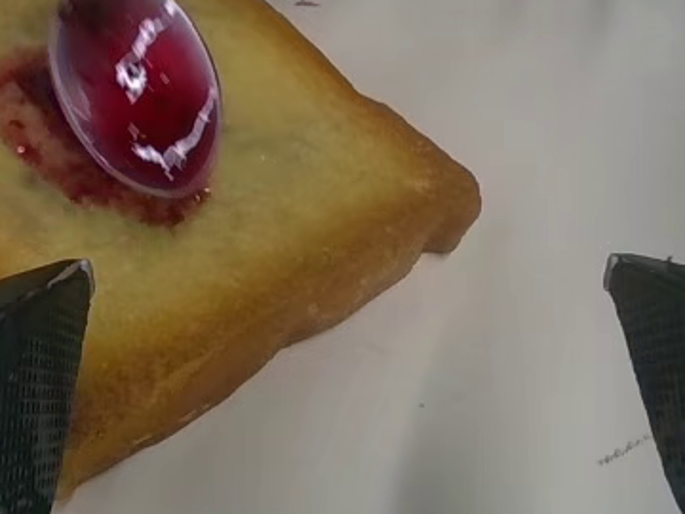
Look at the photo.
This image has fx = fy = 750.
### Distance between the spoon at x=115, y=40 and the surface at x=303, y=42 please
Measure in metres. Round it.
Roughly 0.07 metres

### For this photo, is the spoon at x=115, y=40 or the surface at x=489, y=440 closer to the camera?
The spoon at x=115, y=40

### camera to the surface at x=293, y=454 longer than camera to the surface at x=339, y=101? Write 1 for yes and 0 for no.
0

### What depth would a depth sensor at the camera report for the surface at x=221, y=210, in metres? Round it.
Roughly 0.16 metres

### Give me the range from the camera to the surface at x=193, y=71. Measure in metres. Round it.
Roughly 0.14 metres

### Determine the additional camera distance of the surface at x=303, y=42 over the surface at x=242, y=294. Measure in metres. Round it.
Roughly 0.05 metres

